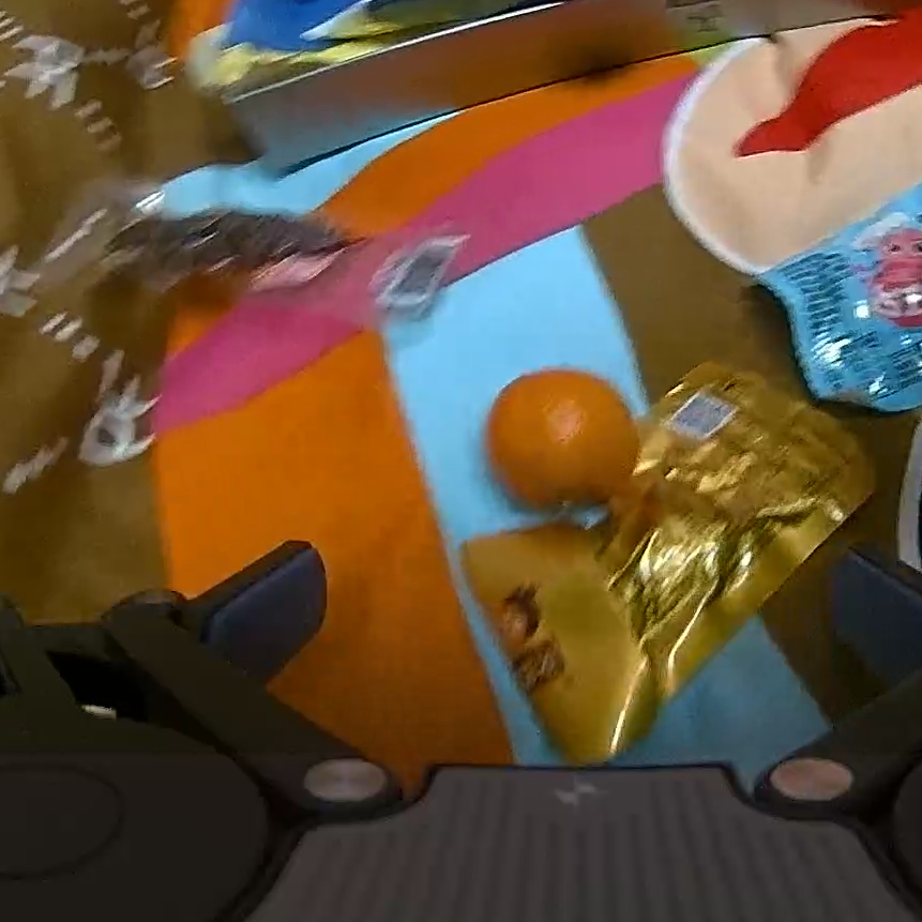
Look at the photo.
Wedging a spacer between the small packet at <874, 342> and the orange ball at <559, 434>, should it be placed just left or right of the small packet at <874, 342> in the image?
left
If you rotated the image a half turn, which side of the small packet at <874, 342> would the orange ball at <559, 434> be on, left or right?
right
